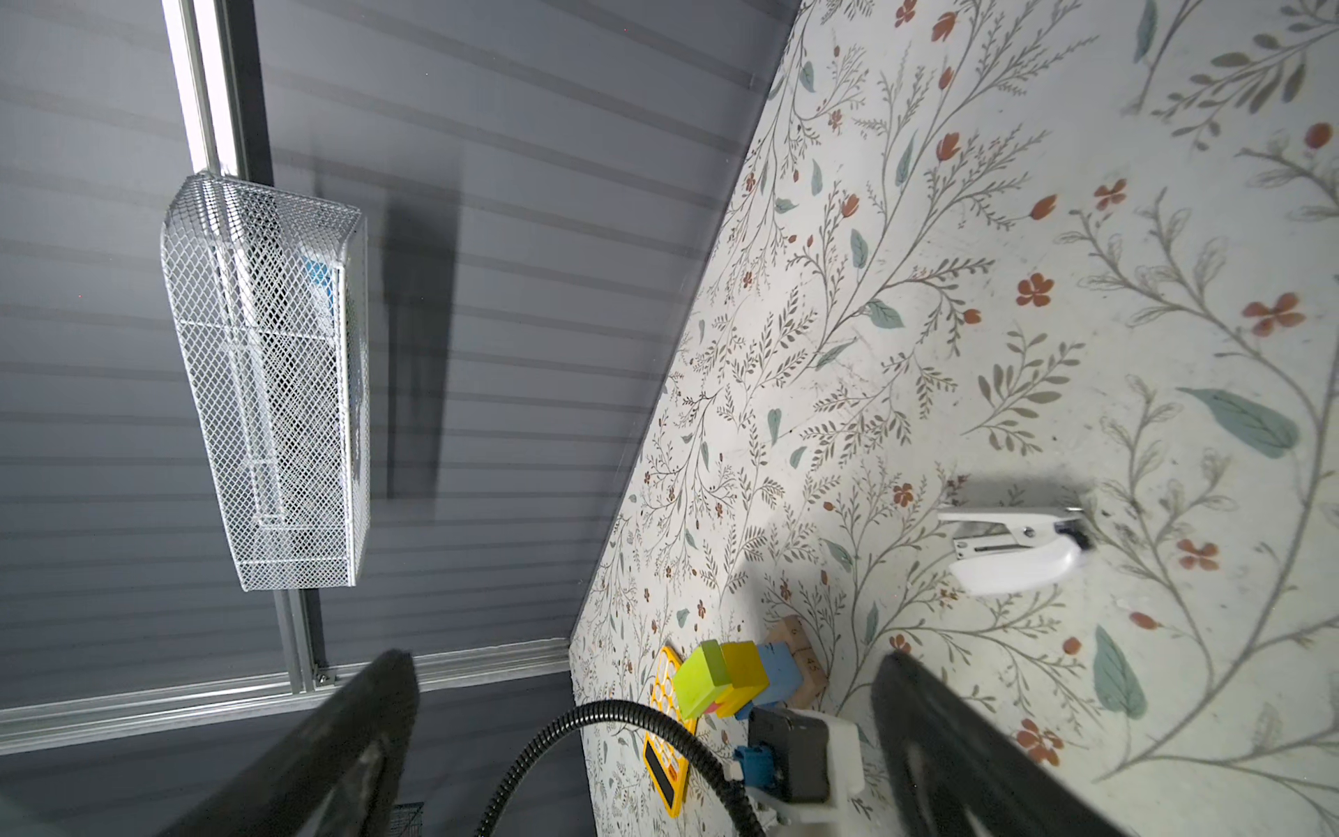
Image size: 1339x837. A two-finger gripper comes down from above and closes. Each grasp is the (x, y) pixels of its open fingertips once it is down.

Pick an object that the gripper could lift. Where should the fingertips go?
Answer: [[1011, 484], [1039, 617]]

